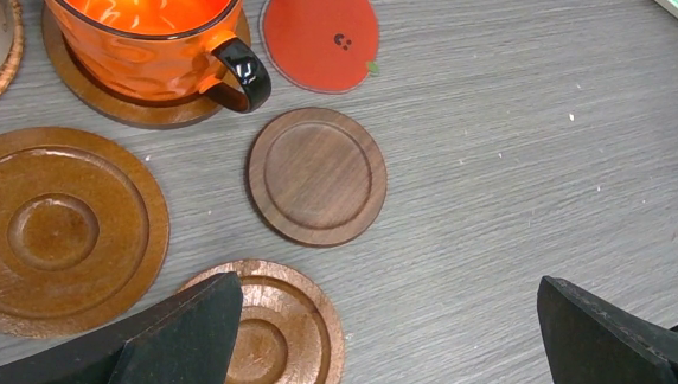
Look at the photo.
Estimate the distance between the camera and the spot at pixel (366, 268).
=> 329 mm
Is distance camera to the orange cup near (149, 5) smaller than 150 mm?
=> No
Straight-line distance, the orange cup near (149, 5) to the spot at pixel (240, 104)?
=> 86 mm
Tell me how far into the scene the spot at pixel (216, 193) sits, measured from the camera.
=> 313 mm
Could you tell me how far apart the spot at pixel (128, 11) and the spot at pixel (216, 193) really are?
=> 110 mm
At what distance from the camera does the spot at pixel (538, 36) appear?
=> 406 mm
